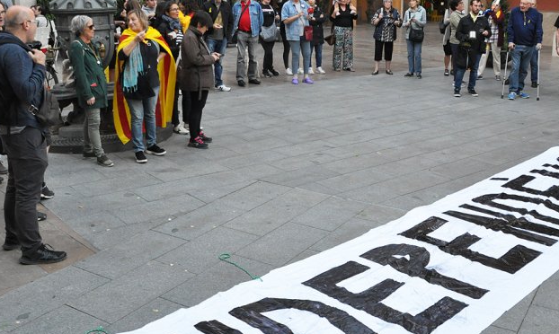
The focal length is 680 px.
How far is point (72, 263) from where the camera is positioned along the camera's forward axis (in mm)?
5253

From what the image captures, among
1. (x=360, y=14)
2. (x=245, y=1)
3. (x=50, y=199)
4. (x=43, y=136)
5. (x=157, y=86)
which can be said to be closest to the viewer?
(x=43, y=136)

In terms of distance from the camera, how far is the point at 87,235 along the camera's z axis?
5793 millimetres

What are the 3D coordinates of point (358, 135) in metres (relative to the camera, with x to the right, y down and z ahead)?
(1.08, -0.44, 9.42)

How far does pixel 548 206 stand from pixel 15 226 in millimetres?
4733

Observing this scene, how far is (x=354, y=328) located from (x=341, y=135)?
17.9 feet

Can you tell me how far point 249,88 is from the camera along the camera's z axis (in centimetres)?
1317

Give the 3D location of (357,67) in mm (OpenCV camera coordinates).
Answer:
(1852, -2366, 16248)

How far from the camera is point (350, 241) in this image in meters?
5.56

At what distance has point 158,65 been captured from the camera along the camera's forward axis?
861cm

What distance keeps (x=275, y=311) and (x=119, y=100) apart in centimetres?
464

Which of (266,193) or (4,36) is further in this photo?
(266,193)

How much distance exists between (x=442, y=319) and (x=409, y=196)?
2.53 meters

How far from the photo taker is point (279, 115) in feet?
35.2

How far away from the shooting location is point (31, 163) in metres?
5.06

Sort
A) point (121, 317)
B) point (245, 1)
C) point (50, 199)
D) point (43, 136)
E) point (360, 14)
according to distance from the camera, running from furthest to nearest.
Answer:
point (360, 14), point (245, 1), point (50, 199), point (43, 136), point (121, 317)

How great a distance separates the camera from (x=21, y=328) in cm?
428

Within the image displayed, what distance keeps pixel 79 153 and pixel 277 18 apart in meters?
8.95

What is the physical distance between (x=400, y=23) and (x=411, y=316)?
10988mm

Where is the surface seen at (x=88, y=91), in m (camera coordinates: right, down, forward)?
(-2.02, -0.80, 7.24)

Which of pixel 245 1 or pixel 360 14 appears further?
pixel 360 14

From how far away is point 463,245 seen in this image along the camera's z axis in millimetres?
5500
